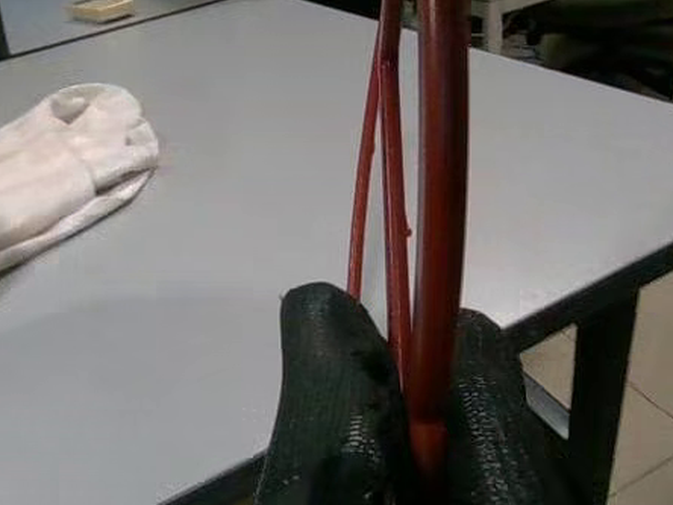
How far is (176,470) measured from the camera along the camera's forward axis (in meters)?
0.19

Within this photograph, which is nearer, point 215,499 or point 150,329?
point 215,499

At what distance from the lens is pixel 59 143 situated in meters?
0.36

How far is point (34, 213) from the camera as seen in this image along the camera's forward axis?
327 millimetres

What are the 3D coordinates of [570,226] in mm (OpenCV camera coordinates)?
(104, -11, 274)

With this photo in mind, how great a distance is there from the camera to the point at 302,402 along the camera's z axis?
0.211 feet

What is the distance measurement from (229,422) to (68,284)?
0.13 metres

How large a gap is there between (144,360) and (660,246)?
214mm

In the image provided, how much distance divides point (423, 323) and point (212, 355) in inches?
7.32

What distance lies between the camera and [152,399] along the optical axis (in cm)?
22.3

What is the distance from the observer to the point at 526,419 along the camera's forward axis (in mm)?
64

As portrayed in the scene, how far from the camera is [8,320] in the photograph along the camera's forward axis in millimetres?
277

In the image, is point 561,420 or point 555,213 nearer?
point 555,213

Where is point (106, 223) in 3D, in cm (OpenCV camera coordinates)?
(-12.7, -1.6, 34.4)

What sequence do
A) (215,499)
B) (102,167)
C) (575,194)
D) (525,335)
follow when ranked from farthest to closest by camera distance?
(102,167) → (575,194) → (525,335) → (215,499)

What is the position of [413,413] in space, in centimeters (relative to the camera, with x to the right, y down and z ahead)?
(0.8, 1.7, 6.6)

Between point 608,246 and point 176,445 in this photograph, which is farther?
point 608,246

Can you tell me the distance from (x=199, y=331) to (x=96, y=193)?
152 mm

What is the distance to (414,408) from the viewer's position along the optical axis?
0.07 meters

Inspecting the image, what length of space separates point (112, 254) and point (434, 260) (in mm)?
283

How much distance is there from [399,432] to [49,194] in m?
0.32

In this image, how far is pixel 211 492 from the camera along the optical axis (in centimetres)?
19.1

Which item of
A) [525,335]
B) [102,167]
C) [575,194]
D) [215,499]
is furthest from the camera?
[102,167]
